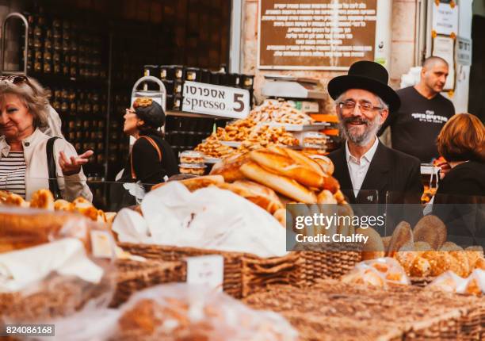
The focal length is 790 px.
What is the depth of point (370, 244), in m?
2.510
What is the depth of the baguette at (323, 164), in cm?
281.7
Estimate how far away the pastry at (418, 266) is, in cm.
246.5
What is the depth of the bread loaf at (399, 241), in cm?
264.8
